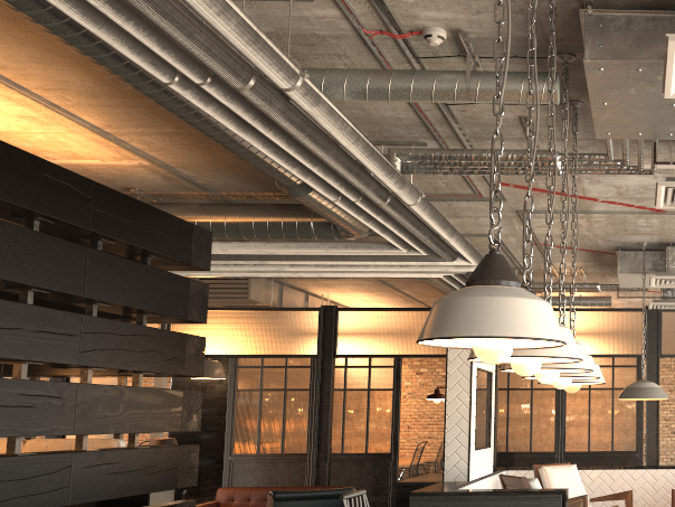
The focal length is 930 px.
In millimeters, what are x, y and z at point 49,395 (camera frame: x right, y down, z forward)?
(-1427, 772, 5834)

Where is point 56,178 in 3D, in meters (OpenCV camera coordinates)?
(-1.40, -0.39, 5.94)

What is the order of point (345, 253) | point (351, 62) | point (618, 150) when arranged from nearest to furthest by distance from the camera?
point (351, 62) → point (618, 150) → point (345, 253)

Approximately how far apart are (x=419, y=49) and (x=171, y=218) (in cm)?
295

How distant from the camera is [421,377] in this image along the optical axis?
16497mm

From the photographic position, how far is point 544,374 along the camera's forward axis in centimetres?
351

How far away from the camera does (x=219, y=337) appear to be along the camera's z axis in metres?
12.5

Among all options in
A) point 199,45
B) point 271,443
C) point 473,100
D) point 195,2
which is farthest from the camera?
point 271,443

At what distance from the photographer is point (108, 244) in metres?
6.68

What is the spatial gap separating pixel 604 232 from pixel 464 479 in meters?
2.56

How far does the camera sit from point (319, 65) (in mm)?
4986

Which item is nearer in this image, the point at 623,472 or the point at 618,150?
the point at 618,150

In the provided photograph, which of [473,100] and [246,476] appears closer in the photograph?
[473,100]

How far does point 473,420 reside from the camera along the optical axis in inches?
335

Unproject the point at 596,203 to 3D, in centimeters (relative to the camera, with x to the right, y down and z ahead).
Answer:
(197, -43, 733)

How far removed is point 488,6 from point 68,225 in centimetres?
302

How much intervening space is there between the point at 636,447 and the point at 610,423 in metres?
0.46

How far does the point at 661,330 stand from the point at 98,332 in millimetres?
6809

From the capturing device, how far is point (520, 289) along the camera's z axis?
88.9 inches

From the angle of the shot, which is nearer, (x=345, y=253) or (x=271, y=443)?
(x=345, y=253)

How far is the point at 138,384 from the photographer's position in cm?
693

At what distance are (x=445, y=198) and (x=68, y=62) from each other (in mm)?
3009

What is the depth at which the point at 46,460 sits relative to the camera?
579 centimetres
